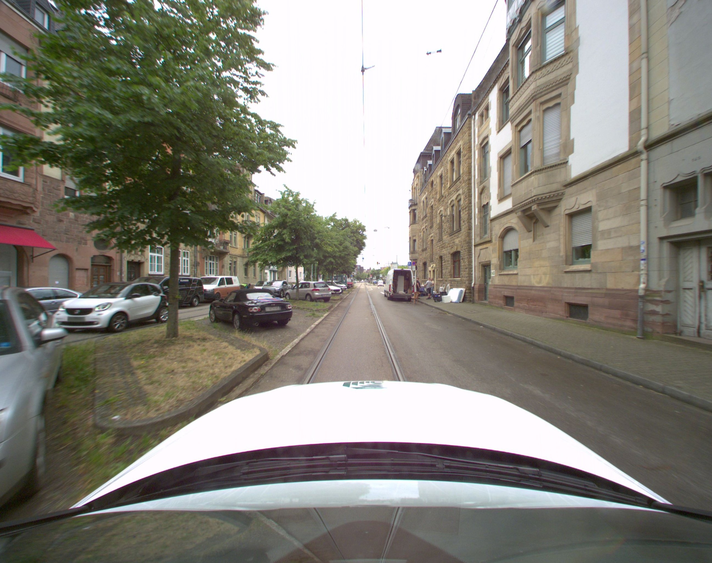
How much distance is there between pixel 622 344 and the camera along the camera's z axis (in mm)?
6103

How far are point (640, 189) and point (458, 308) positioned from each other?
29.8 feet

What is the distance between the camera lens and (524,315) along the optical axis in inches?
431

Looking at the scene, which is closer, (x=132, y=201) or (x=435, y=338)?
(x=132, y=201)

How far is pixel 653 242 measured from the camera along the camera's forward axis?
21.0ft

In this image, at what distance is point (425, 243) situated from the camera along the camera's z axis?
98.8 ft

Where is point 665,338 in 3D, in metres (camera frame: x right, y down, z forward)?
(6.95, 1.32, 6.08)

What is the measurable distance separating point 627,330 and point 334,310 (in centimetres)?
1102

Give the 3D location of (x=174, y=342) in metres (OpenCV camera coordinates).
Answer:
(-3.71, 1.23, 5.29)

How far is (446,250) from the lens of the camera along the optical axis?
21.7 meters

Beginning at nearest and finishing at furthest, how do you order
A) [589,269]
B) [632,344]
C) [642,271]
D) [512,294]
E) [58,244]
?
[632,344] → [642,271] → [589,269] → [512,294] → [58,244]

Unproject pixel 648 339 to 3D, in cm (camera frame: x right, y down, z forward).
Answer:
(692, 141, 640)

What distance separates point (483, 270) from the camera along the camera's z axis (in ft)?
52.4

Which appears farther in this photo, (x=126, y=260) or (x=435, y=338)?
(x=126, y=260)

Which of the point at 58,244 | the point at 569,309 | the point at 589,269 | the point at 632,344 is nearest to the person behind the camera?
the point at 632,344

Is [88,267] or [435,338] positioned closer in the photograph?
[435,338]

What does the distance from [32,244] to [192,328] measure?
10227 millimetres

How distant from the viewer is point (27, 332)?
96.8 inches

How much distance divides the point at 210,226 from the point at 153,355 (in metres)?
2.58

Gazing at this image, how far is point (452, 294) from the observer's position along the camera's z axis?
721 inches

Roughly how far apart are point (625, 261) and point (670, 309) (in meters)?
1.48

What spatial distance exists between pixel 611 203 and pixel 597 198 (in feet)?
1.79

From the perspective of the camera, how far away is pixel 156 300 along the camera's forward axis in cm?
966
